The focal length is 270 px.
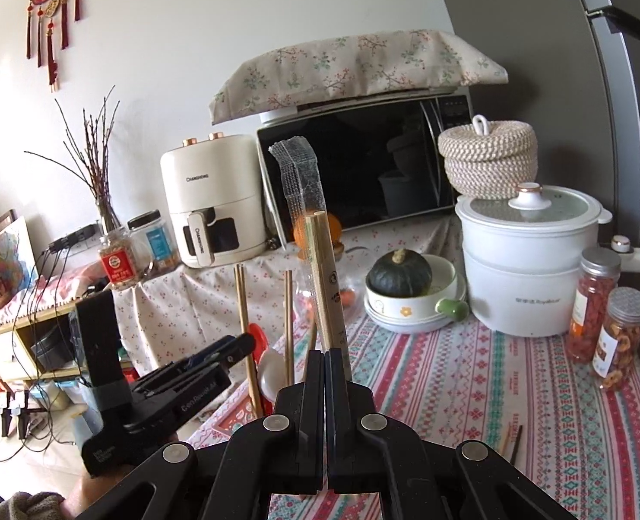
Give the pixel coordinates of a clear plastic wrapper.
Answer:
(321, 257)

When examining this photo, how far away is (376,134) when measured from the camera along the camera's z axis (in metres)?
0.61

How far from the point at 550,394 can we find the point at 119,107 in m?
1.28

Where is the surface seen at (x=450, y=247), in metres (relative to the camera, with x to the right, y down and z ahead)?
(0.315, -0.032, 0.730)

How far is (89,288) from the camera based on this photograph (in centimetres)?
76.9

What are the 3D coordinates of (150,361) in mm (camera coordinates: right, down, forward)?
(-458, 270, 743)

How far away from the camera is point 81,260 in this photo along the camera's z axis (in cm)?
93.4

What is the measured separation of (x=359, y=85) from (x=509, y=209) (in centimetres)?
36.6

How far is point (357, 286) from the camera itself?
606mm

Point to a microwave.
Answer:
(367, 166)

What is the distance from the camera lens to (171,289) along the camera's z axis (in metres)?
0.73

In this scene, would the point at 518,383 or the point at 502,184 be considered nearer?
the point at 518,383

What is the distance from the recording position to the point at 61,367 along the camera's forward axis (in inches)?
30.84

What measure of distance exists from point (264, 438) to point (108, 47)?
126.2cm

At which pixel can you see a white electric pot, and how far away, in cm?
(529, 261), 34.2 cm

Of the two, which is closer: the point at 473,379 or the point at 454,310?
the point at 473,379

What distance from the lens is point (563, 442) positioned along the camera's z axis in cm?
22.7

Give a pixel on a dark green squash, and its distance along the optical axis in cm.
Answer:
(403, 274), 48.1 cm

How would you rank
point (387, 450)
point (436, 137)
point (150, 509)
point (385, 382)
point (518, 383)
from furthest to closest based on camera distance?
1. point (436, 137)
2. point (385, 382)
3. point (518, 383)
4. point (387, 450)
5. point (150, 509)

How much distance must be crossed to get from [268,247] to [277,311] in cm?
15.8

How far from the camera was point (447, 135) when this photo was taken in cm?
47.0
